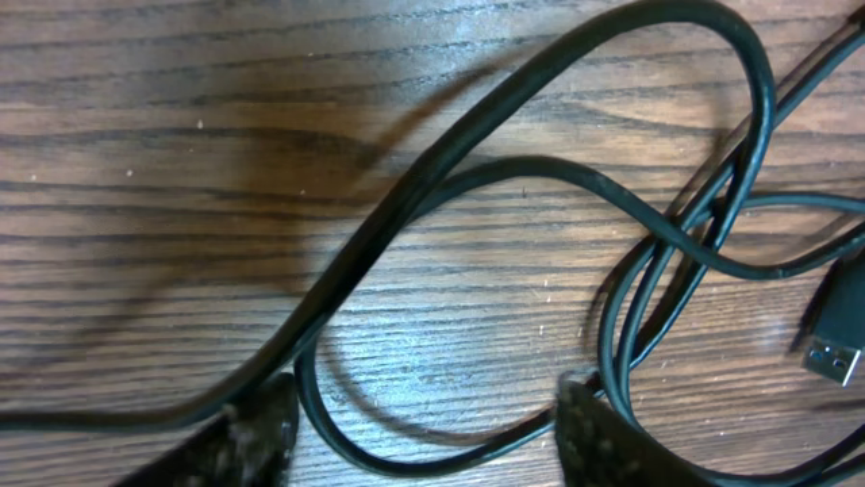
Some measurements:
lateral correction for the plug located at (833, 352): right
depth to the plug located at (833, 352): 14.1cm
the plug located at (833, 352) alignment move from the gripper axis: 13.1cm to the right, 2.1cm down
